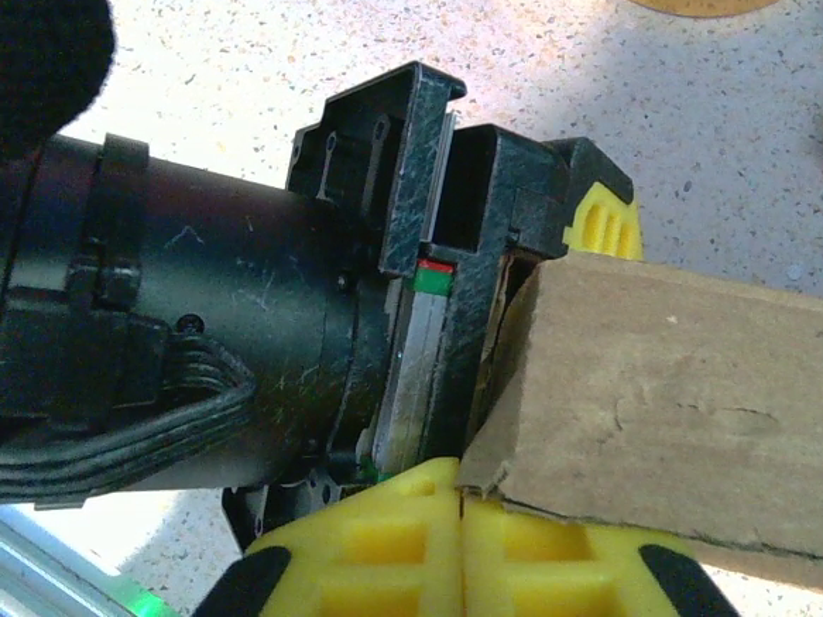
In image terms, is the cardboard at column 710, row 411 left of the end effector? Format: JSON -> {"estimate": false}
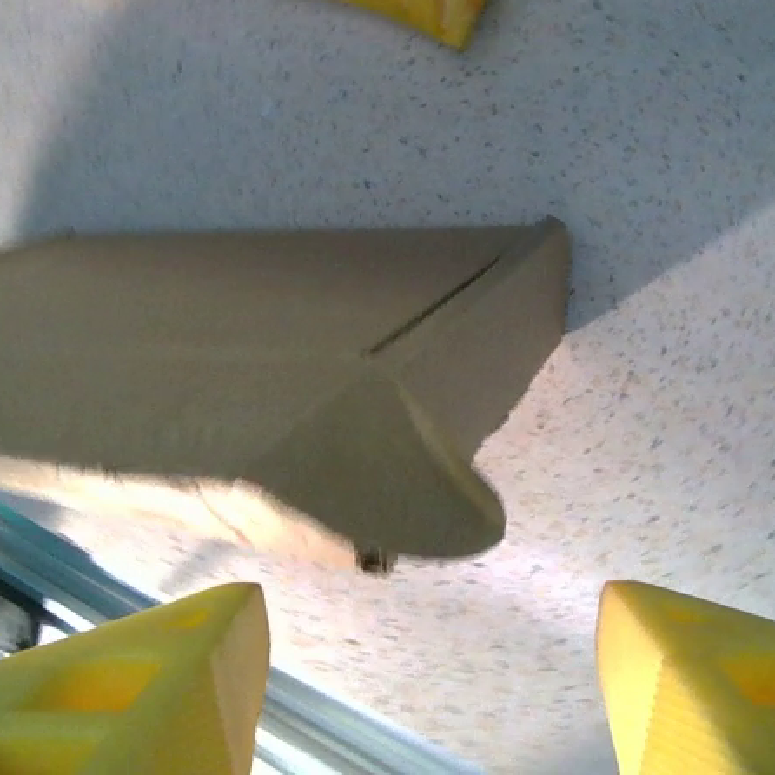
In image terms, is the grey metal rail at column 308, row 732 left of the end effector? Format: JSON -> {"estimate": true}
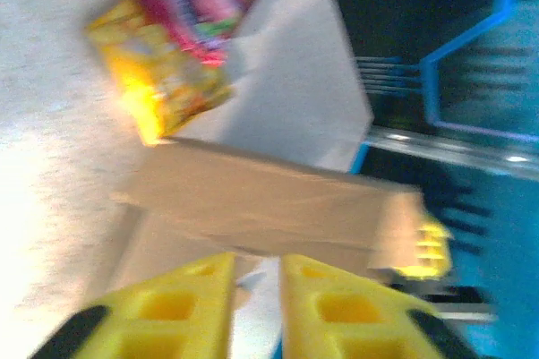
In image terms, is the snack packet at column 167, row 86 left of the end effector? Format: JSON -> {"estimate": true}
